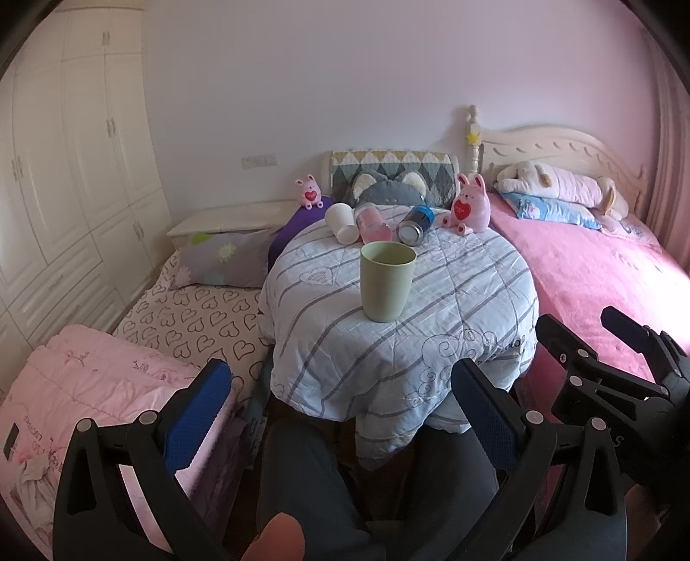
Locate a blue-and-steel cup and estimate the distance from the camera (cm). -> [415, 225], 54.5 centimetres
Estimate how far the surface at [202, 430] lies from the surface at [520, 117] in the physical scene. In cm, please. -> 180.7
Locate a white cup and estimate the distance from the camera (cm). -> [342, 220], 58.4 centimetres
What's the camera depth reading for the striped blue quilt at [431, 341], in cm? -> 35.5
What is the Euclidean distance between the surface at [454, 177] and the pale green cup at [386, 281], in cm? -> 118.1
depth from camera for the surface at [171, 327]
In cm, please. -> 102.2
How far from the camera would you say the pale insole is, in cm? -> Not in view.
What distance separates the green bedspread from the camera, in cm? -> Can't see any green bedspread.
